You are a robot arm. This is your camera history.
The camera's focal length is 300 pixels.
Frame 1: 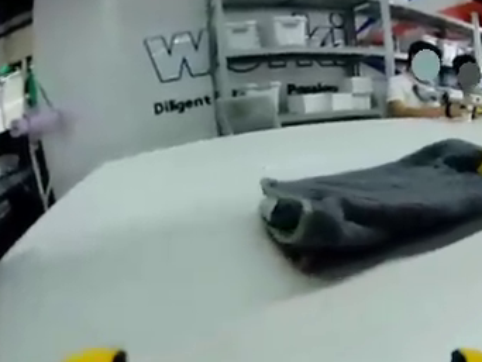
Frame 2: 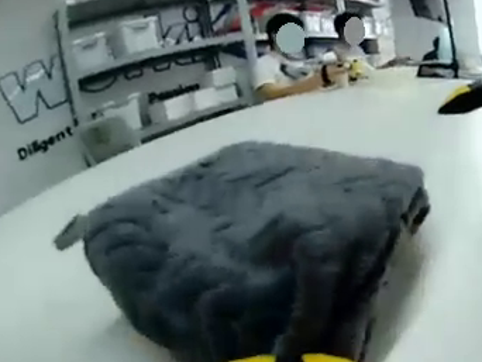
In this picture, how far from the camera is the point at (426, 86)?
Maybe 40.8 inches.
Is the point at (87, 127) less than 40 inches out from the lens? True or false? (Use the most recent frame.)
False
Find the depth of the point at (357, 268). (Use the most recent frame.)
4.7 inches or so.
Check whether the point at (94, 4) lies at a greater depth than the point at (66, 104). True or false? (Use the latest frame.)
False
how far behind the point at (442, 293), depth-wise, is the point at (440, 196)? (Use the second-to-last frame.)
Roughly 3.3 inches farther from the camera.
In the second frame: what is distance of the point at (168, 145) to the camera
32.0 inches, roughly.
